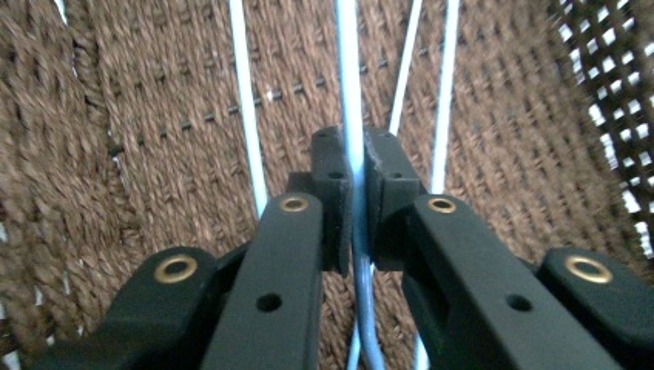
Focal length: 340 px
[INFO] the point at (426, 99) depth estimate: 176 millimetres
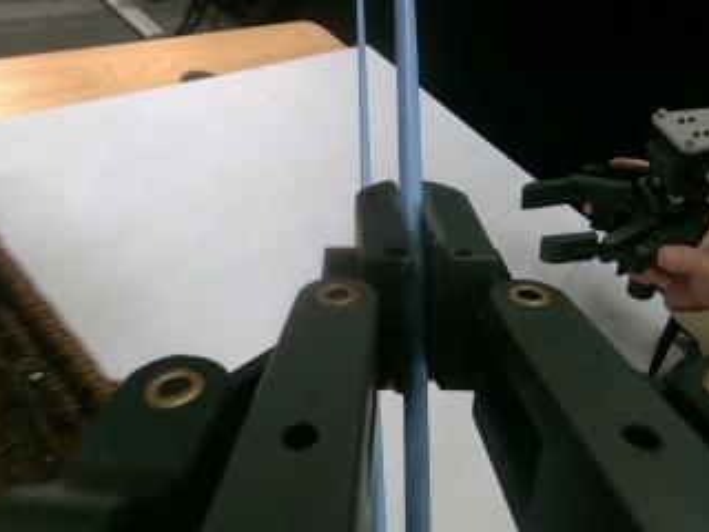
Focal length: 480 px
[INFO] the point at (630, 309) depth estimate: 481 millimetres
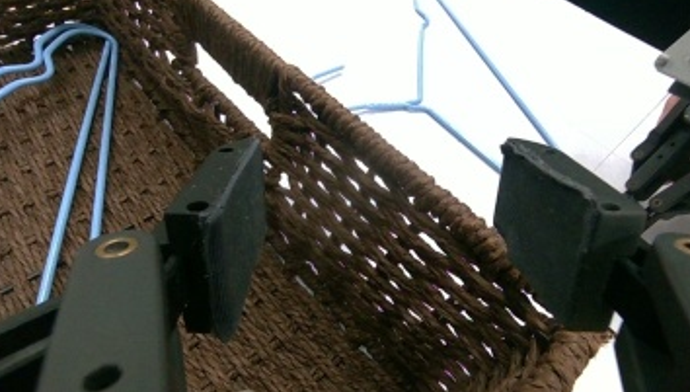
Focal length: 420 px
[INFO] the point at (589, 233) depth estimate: 76 millimetres
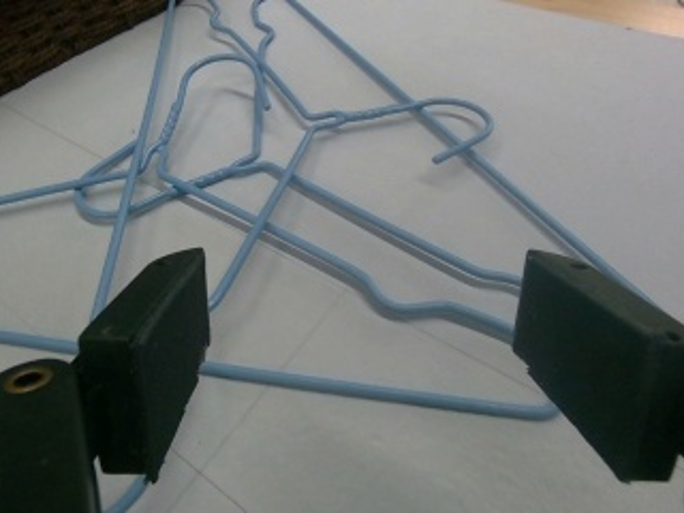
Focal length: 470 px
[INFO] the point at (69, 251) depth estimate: 222 millimetres
